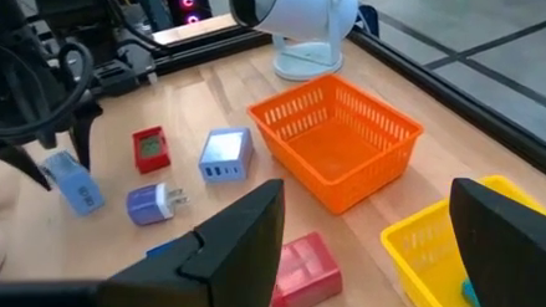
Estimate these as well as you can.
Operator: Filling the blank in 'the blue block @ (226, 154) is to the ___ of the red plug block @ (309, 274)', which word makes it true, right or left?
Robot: left
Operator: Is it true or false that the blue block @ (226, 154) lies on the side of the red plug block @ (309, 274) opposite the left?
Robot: false
